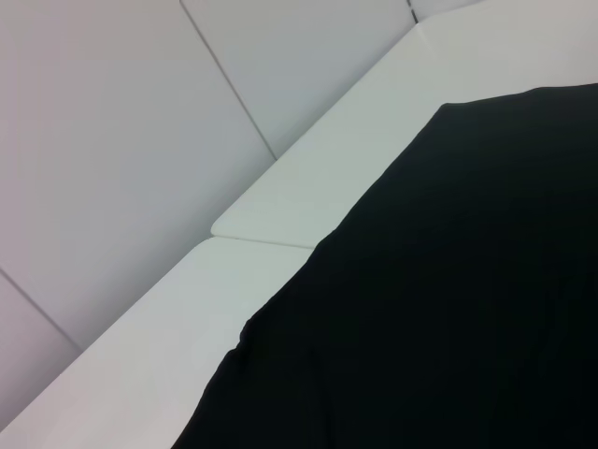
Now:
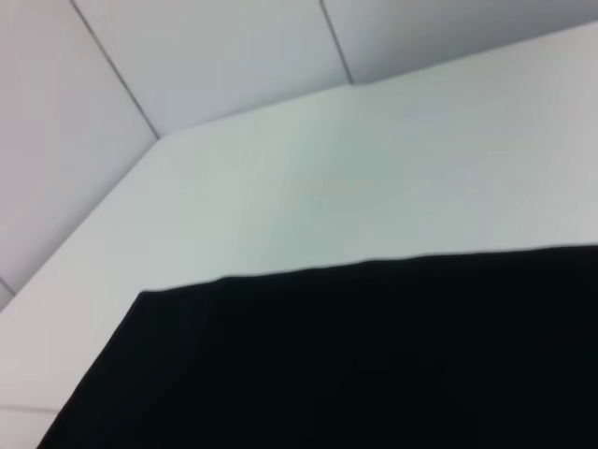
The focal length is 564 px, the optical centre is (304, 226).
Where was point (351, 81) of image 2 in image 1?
out of view
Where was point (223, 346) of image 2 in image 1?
[512, 207]
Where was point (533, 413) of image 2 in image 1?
out of view
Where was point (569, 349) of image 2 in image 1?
out of view
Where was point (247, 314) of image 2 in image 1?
[539, 179]
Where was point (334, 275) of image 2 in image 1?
out of view
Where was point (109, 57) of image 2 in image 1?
out of view
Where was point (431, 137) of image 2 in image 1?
out of view
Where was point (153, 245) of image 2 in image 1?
[417, 118]
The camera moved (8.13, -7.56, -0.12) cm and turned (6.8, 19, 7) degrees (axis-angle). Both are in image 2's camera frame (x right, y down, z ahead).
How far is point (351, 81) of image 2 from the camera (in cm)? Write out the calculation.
In image 1: out of view, so can't triangulate
Estimated depth ≈ 86.5 cm
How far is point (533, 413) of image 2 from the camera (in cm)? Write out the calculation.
In image 1: out of view, so can't triangulate
Estimated depth ≈ 33.4 cm
